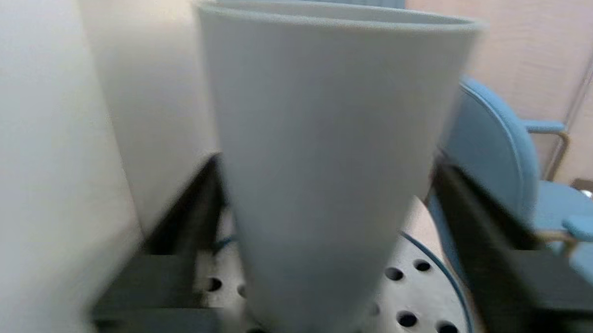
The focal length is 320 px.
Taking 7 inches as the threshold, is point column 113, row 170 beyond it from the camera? no
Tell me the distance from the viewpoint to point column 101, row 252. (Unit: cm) 10.5 centimeters
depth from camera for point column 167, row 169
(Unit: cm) 12.4 centimeters
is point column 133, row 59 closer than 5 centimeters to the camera no
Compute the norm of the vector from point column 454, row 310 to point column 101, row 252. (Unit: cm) 14.2 centimeters
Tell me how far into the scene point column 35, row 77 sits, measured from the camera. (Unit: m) 0.080 meters
